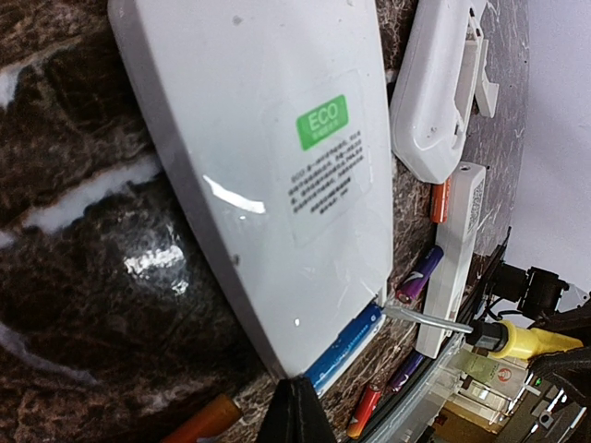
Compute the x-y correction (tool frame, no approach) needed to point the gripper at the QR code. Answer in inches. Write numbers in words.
right by four inches / up by one inch
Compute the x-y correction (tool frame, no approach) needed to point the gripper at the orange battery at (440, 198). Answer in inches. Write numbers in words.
right by three inches / up by one inch
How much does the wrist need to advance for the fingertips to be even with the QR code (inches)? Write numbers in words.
four inches
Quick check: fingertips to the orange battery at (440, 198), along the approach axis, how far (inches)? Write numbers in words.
three inches
